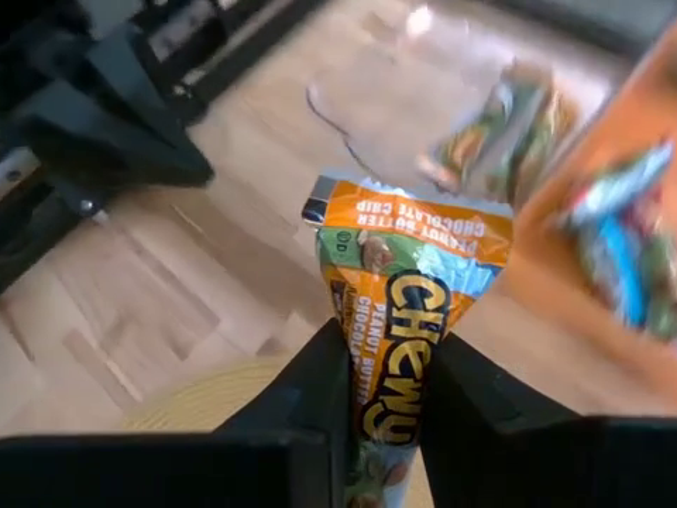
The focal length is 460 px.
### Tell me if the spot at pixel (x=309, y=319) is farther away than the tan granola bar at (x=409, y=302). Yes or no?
yes

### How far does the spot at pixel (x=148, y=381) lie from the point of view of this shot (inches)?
13.9 in

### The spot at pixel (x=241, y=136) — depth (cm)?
44.4 cm

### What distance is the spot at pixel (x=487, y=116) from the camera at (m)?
0.412 m

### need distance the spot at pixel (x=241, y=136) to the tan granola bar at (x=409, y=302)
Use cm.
39.3 cm

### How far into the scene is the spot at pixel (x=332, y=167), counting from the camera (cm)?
41.5 cm

